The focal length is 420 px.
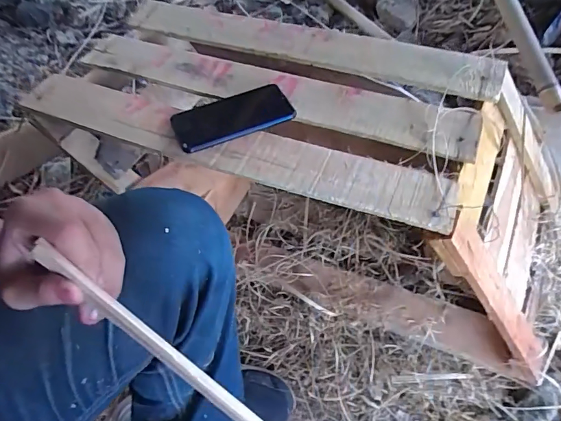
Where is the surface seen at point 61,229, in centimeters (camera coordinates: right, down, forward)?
(-15.1, 1.3, 29.4)

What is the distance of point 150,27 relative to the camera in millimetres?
747

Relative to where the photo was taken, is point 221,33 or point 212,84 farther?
point 221,33

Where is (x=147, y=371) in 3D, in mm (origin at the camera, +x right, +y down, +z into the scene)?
(-126, 153, 402)

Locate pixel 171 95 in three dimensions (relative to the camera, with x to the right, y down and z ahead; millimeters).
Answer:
(-190, -200, 745)

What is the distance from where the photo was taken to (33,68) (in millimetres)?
1162

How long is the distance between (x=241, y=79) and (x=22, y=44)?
1.006 meters

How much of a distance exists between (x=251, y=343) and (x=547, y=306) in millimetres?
496

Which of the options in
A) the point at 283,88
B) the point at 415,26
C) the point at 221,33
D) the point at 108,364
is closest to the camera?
the point at 108,364

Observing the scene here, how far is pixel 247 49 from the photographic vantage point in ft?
2.233

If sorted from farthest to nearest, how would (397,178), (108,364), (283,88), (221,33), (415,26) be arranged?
(415,26), (221,33), (283,88), (397,178), (108,364)

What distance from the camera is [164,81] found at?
25.10 inches

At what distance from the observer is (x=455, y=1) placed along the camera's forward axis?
4.021 ft

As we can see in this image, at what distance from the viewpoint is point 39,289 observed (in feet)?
0.902

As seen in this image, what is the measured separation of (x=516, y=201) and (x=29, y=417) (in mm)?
671

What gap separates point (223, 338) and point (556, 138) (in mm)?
780

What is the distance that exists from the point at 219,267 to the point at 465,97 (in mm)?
421

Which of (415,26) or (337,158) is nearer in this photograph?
(337,158)

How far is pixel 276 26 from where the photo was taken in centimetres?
69.2

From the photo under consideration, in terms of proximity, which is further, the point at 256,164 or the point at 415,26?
the point at 415,26

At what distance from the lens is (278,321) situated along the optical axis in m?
0.730

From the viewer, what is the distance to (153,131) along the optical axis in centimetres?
57.2

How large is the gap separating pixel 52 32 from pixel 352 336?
1241mm
